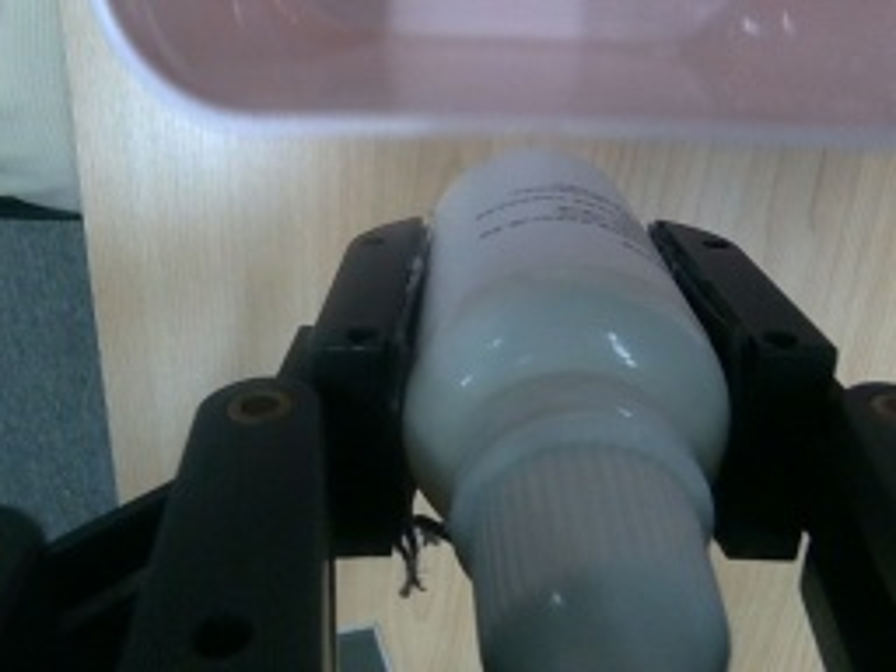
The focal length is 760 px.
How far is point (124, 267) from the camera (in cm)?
26.5
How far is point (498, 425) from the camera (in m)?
0.067
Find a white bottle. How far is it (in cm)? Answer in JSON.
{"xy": [568, 407], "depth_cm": 6.6}
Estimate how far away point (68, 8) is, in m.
0.235
